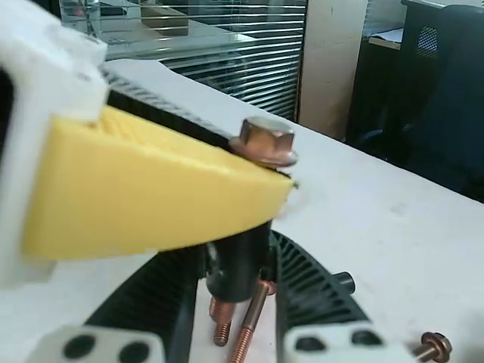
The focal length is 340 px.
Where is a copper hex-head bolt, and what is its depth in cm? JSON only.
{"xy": [265, 141], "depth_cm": 9.2}
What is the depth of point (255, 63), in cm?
111.9
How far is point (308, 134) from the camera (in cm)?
51.6
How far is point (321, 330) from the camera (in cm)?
7.9
